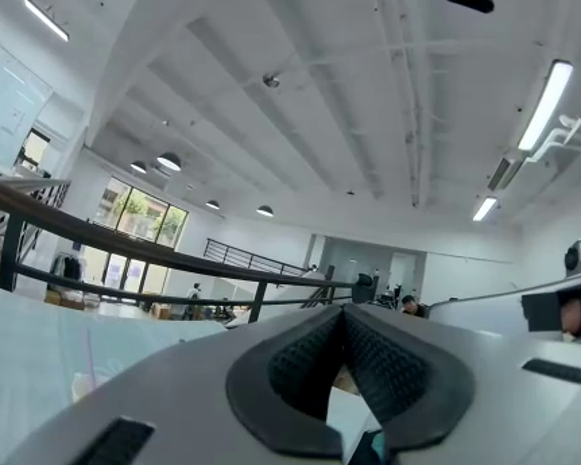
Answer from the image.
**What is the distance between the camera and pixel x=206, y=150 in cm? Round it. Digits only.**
499

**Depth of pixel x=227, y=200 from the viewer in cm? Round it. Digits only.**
731

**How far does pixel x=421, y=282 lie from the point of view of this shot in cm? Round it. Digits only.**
420

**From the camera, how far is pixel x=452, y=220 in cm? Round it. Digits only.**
397

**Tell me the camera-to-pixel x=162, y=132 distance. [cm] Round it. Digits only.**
462

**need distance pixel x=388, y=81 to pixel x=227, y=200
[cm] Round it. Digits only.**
646

